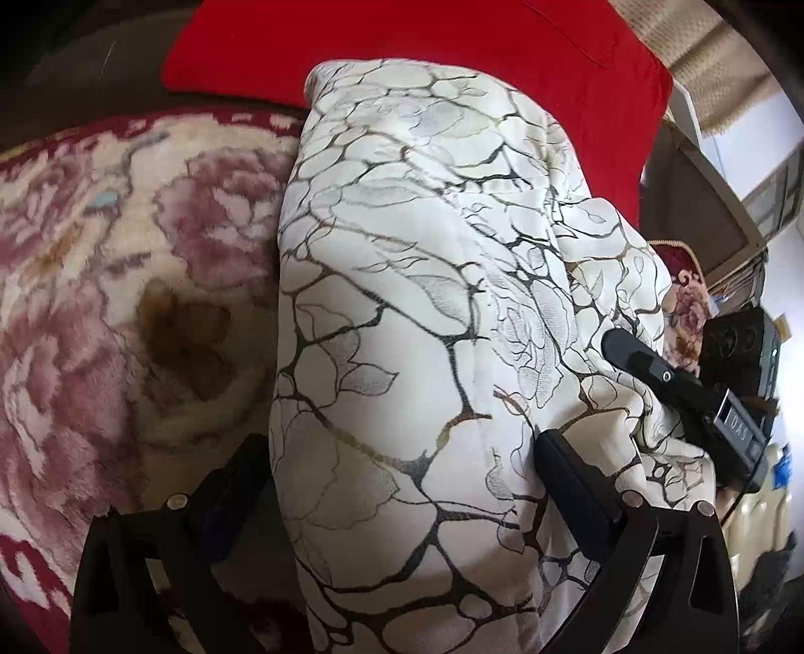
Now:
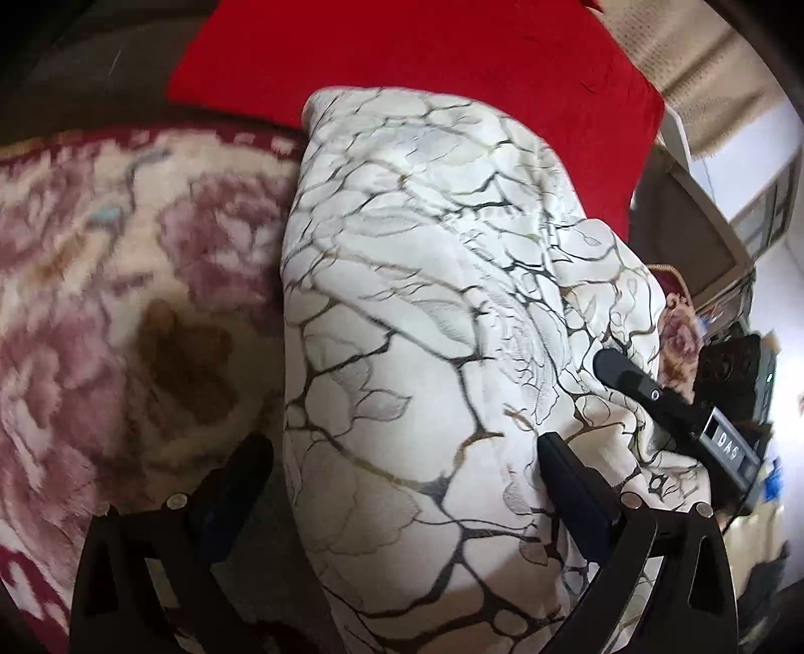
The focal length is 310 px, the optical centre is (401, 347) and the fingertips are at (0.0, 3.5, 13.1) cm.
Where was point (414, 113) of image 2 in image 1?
[418, 84]
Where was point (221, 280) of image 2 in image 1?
[220, 256]
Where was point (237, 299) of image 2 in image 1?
[236, 274]
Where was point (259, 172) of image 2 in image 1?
[257, 148]
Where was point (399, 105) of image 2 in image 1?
[402, 76]
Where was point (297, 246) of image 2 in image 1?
[294, 215]
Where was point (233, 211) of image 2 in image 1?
[231, 187]
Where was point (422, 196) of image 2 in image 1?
[424, 168]
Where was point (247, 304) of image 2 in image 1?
[246, 278]
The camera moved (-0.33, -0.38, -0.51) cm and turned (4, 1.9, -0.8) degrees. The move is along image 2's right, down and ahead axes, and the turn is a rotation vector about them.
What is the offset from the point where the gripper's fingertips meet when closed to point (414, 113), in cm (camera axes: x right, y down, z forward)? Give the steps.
Same point in image 1: (418, 84)
Lens distortion: too large to triangulate
Estimated depth ~ 14.9 cm
Right of the camera ~ 0.8 cm
Down from the camera ~ -14.2 cm
Offset = (right, down, depth) - fingertips = (0.8, -14.2, 14.9) - (0.0, 3.5, 13.1) = (0.8, -17.7, 1.8) cm
Between the fingers? no
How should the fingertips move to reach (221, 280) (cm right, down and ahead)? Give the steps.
Same point in image 1: (220, 256)
Lens distortion: too large to triangulate
Estimated depth ~ 13.9 cm
Right of the camera ~ -9.3 cm
Down from the camera ~ -3.5 cm
Offset = (right, down, depth) - fingertips = (-9.3, -3.5, 13.9) - (0.0, 3.5, 13.1) = (-9.3, -7.0, 0.8) cm
Between the fingers? no
